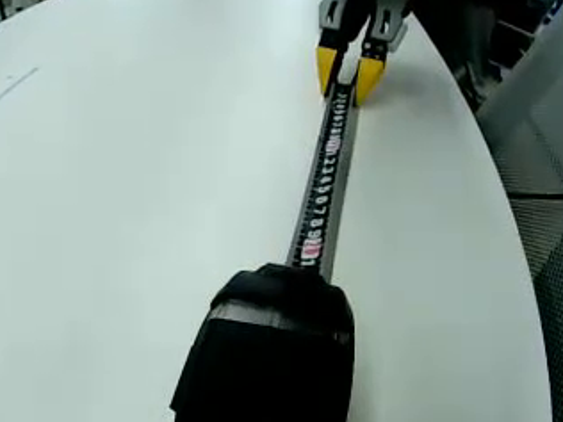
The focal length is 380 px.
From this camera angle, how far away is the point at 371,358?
17.1 cm

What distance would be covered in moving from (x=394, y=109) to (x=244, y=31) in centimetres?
28.5

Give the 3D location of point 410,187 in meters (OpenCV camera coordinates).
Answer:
(0.094, -0.018, 0.266)

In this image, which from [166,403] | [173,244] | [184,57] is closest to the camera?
[166,403]

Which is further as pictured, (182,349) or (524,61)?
(524,61)

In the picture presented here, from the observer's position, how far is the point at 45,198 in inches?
9.58

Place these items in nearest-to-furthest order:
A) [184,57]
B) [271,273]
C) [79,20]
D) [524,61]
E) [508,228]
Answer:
[271,273]
[508,228]
[524,61]
[184,57]
[79,20]

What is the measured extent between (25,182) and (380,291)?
0.912 feet

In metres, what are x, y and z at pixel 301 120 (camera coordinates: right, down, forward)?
(0.018, -0.080, 0.325)

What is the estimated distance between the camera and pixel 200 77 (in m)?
0.385

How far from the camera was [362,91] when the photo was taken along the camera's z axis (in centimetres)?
34.3

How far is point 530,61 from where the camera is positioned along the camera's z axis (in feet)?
1.029

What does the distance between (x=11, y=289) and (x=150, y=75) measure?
28.8 centimetres

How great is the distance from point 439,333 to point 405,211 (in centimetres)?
9.2

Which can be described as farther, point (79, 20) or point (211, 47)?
point (79, 20)

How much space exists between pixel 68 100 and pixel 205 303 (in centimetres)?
31.0

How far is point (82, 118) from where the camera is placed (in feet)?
1.070

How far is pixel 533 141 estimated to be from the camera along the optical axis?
28.8 centimetres

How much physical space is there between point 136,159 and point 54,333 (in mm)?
151

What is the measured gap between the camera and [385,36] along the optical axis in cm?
32.7

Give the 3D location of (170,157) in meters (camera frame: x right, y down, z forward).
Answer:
(-0.084, -0.042, 0.278)

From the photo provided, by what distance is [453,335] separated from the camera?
18.1 cm

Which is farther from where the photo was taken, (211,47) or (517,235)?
(211,47)
